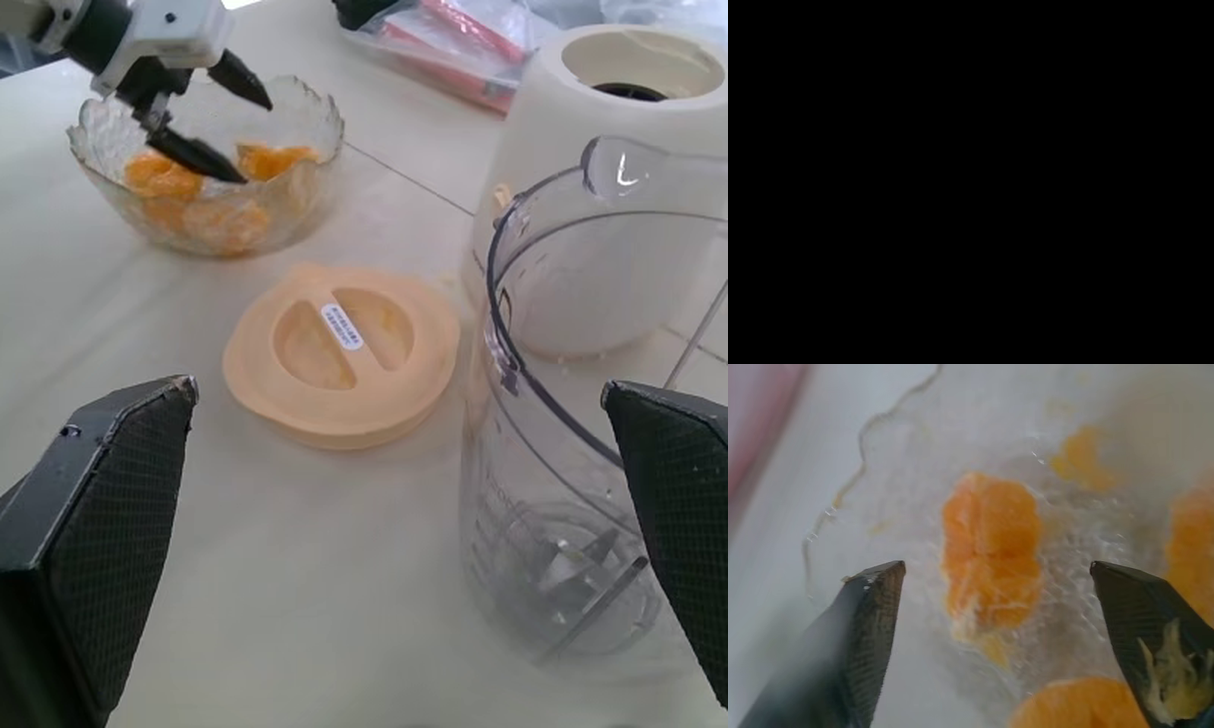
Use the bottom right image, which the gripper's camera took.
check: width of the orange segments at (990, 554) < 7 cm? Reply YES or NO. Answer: YES.
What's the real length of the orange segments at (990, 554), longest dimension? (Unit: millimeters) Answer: Estimated 72 mm.
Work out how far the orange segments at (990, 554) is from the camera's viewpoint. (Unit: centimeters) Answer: It's roughly 11.0 cm from the lens.
